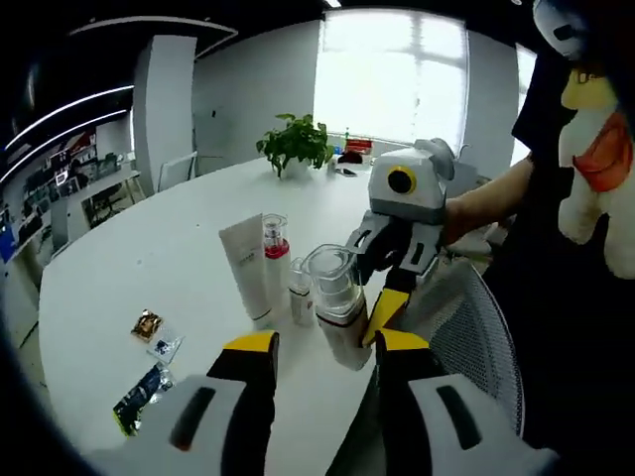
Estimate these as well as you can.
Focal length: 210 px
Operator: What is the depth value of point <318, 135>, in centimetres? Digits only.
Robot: 97.7
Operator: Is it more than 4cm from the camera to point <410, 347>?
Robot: yep
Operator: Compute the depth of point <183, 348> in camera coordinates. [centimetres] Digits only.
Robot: 25.1
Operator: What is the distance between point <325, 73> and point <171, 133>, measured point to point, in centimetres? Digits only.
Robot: 211.8
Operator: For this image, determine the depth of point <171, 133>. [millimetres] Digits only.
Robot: 1981
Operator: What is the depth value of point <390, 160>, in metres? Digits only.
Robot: 0.175
